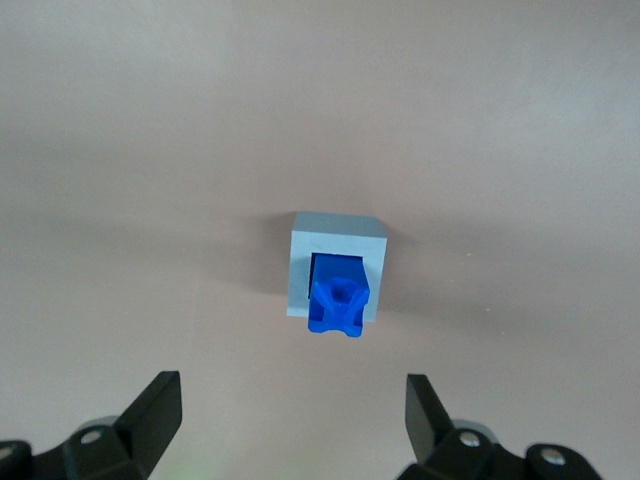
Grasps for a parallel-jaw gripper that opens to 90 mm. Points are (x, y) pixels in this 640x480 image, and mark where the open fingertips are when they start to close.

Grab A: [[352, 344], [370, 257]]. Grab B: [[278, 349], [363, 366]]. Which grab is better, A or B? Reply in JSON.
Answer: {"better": "A", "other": "misses"}

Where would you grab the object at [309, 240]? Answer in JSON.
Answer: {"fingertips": [[284, 307], [384, 314]]}

